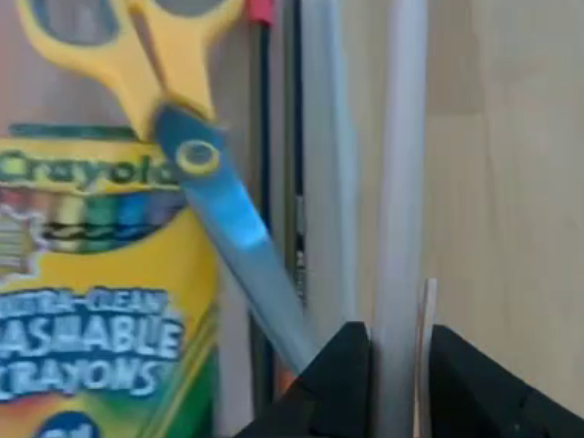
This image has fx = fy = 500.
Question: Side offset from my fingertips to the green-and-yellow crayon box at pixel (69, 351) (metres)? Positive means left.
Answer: +0.084

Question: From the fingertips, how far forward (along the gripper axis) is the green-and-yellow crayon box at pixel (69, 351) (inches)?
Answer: 0.6

